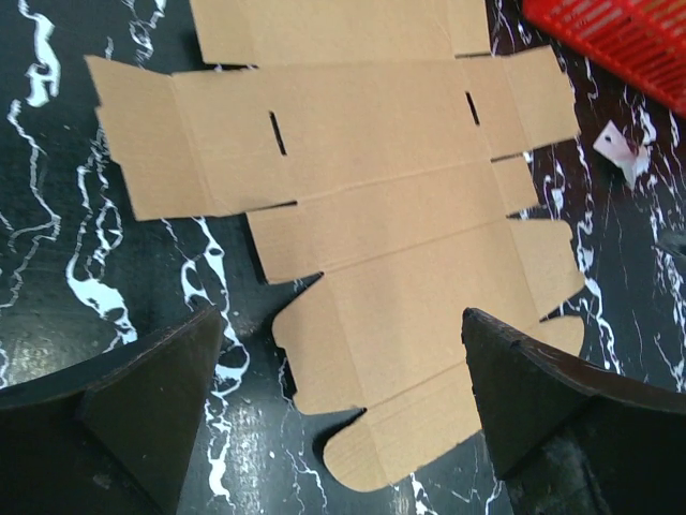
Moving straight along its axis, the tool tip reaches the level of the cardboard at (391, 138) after 18.6 cm.
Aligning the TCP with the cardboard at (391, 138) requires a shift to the right.
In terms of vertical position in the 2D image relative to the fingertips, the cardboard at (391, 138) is further up.
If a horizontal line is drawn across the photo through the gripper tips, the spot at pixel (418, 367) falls below it.
